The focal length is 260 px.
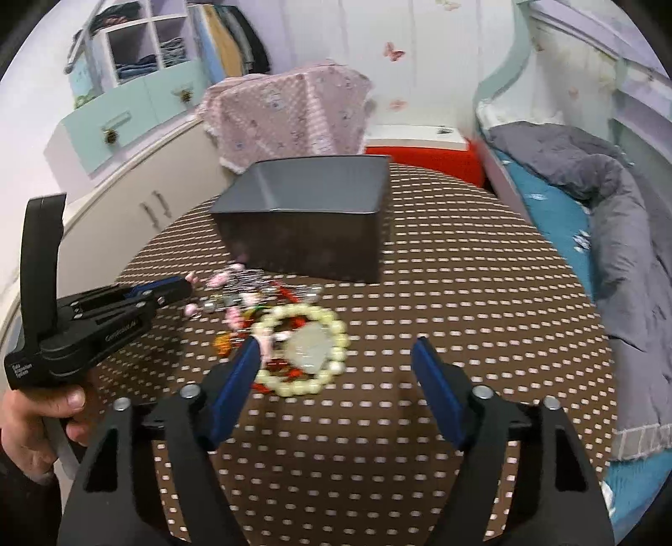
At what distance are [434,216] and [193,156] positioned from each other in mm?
966

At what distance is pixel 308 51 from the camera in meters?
1.115

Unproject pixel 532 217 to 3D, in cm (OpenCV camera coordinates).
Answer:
(64.9, -18.7, 65.5)

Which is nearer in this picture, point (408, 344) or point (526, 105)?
point (408, 344)

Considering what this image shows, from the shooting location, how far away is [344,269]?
0.654 feet

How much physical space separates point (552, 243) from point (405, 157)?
0.889 m

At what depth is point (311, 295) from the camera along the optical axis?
0.651 ft

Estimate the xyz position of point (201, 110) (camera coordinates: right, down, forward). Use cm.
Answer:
(-54.5, -67.1, 80.3)

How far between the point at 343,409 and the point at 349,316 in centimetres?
6.8

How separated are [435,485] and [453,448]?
0.024 meters

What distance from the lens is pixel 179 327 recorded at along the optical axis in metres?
0.201

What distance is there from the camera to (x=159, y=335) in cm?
19.6

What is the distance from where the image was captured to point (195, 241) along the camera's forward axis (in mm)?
287

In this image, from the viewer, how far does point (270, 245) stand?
0.202 m

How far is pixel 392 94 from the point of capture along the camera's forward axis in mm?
1254

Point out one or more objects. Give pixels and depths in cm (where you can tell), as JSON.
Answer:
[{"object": "bead bracelet", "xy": [337, 341]}, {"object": "grey duvet", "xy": [622, 235]}, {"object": "red box", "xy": [420, 158], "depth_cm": 121.1}]

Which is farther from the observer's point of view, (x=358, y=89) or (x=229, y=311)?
(x=358, y=89)

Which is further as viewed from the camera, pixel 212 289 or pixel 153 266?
pixel 153 266
